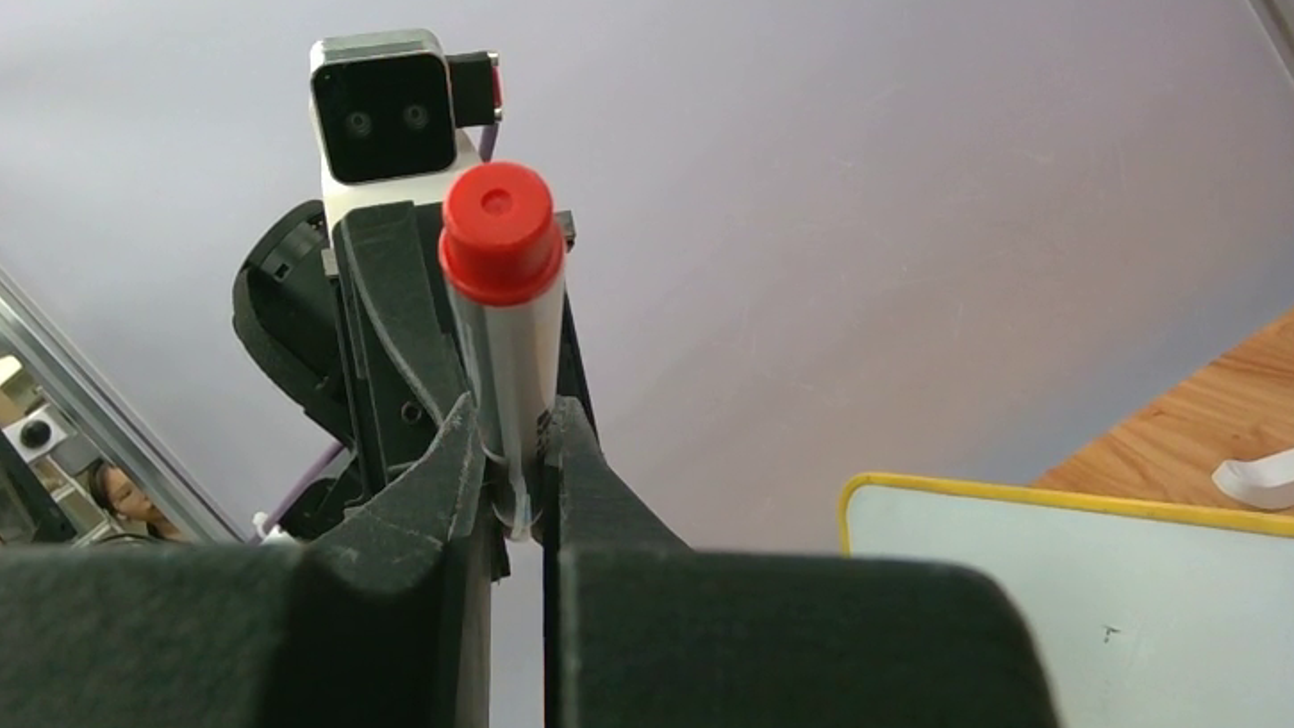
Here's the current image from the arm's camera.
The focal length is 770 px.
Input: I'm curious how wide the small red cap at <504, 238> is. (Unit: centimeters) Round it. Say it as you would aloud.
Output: One centimetre
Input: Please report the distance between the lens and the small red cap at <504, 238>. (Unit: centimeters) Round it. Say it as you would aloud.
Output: Seven centimetres
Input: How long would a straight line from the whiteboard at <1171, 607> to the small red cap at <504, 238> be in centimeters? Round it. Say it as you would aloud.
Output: Thirty centimetres
